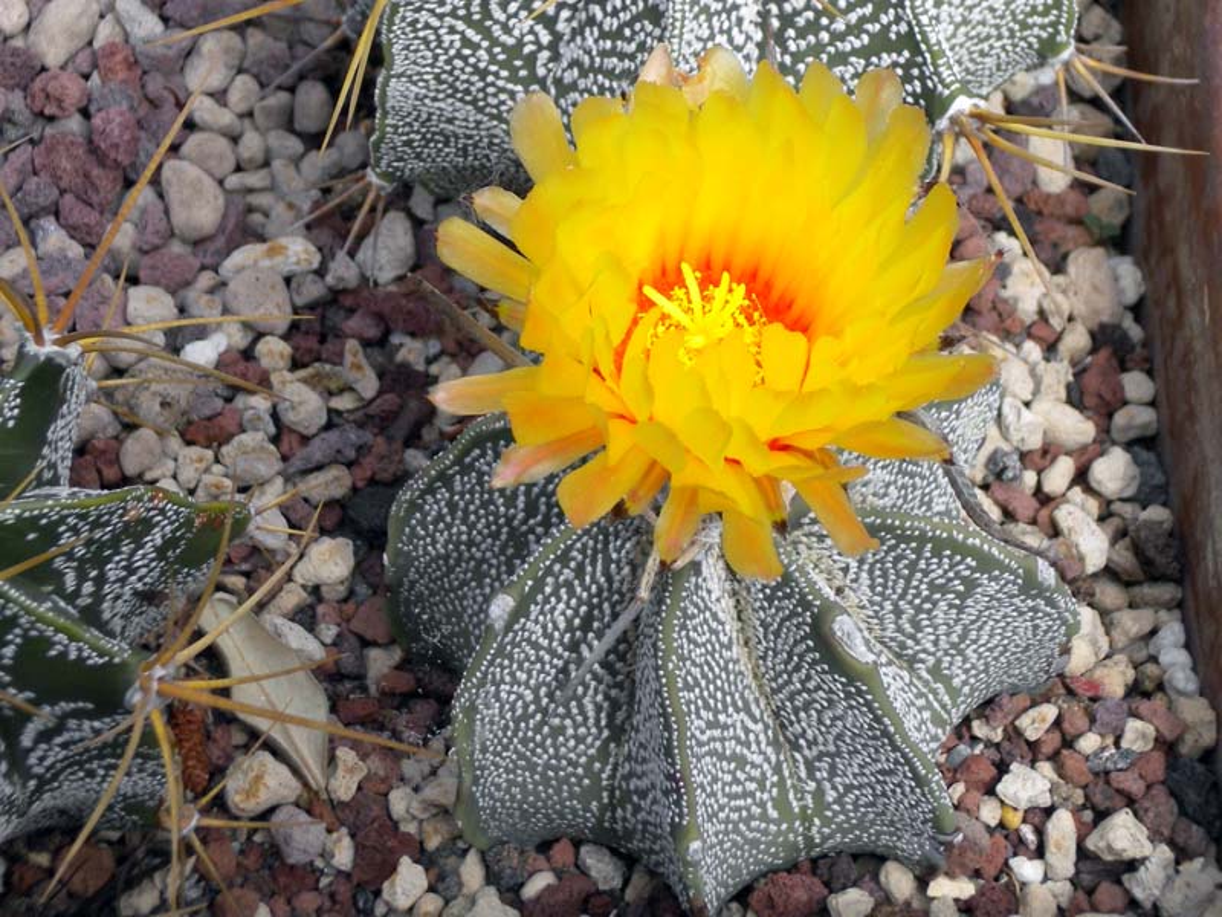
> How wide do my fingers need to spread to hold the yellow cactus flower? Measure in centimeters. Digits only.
7
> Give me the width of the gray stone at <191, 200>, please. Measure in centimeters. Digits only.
1
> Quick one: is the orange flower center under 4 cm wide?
Yes
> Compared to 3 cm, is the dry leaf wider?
No
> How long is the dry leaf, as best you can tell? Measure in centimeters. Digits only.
4
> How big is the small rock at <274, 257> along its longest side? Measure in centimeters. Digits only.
2
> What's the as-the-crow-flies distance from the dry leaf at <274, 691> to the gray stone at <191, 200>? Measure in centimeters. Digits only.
10
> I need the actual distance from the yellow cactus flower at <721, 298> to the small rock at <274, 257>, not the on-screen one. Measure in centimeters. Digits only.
14
